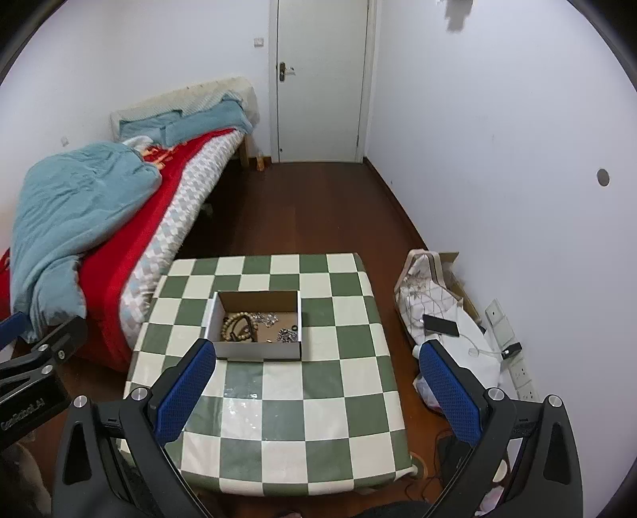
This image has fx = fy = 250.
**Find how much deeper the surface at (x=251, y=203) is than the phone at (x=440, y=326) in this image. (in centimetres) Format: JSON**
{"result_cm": 93.5}

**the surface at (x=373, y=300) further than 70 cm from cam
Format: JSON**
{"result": false}

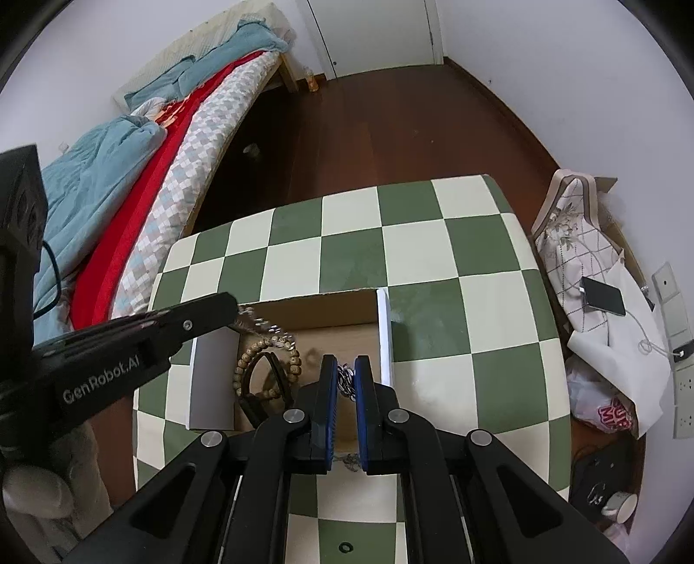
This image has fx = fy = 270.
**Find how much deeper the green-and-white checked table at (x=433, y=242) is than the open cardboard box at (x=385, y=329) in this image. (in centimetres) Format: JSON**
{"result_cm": 10.0}

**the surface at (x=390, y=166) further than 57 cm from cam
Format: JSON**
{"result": true}

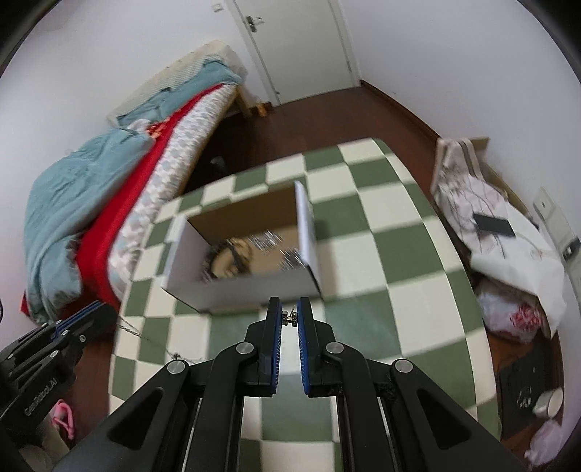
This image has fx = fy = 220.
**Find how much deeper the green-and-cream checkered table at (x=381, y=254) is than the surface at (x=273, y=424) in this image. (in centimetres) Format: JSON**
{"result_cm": 7.8}

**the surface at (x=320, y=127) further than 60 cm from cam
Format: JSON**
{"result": true}

